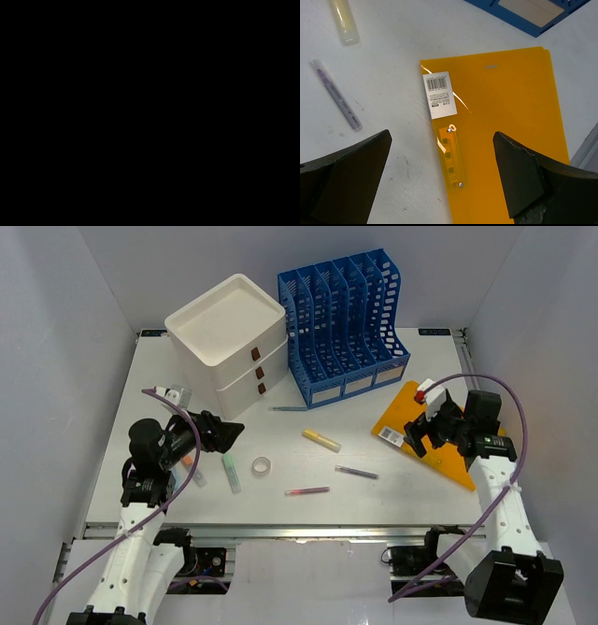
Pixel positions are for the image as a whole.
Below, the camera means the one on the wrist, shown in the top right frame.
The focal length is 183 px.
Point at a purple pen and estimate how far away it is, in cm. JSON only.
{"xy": [337, 93], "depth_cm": 26.6}
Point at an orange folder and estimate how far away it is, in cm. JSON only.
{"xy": [504, 117], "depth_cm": 31.9}
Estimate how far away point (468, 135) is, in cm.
30.4
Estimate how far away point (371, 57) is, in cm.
28.4
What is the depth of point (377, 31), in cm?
28.7
